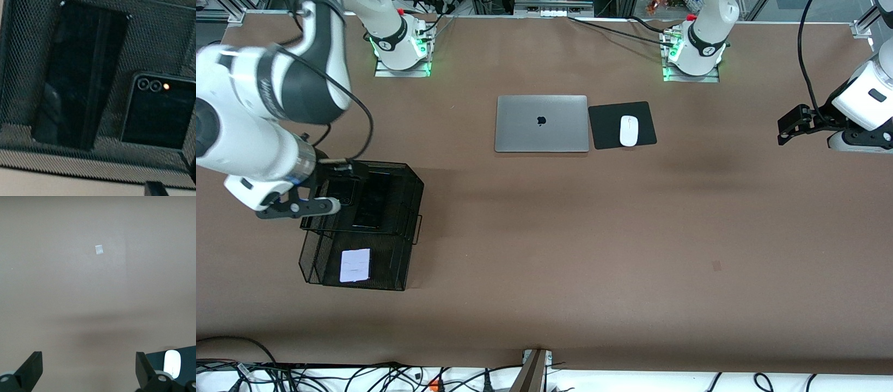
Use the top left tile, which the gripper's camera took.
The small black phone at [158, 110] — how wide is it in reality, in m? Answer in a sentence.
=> The true width of the small black phone at [158, 110] is 0.068 m.
